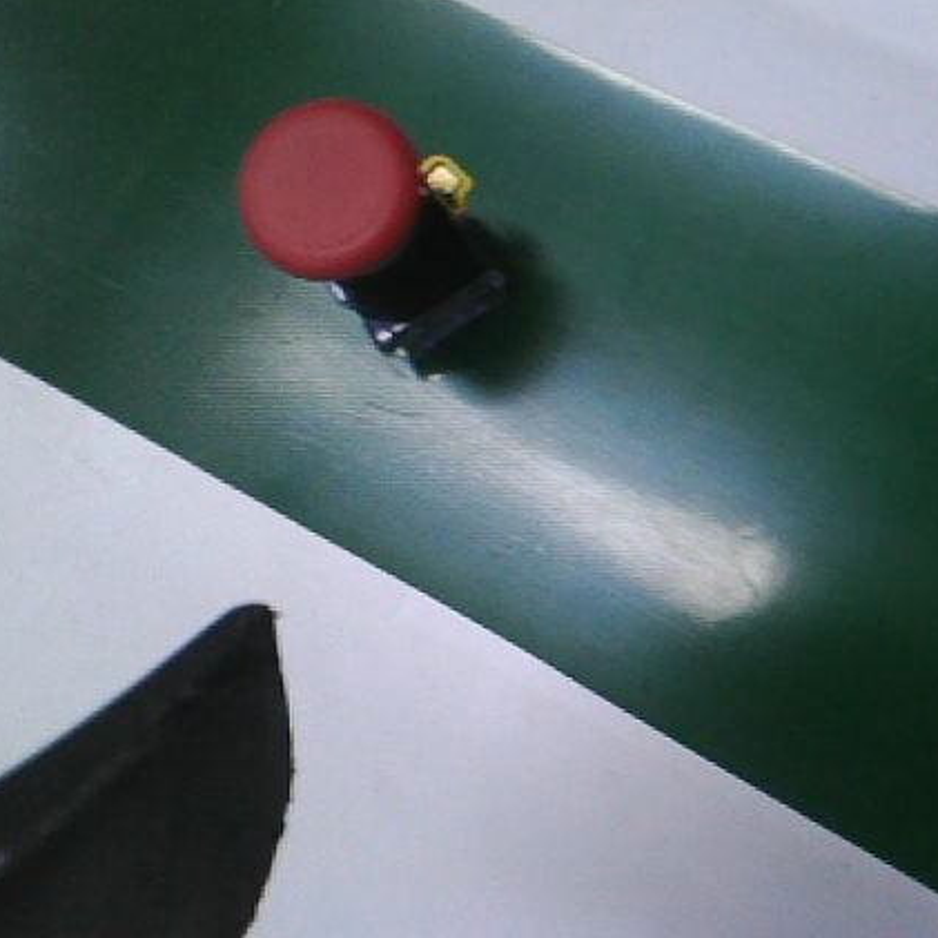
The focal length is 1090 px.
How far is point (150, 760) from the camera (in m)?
0.084
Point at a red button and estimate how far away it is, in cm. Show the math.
Location: (328, 186)
Opposite edges: (239, 190), (419, 190)
Size in the image = 419 − 239 = 180 px
Real size ≈ 3.3 cm
Depth = focal length × real size ÷ size in the image = 1090 × 3.3 ÷ 180 = 20.0 cm
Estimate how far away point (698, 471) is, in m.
0.270
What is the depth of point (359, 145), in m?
0.203
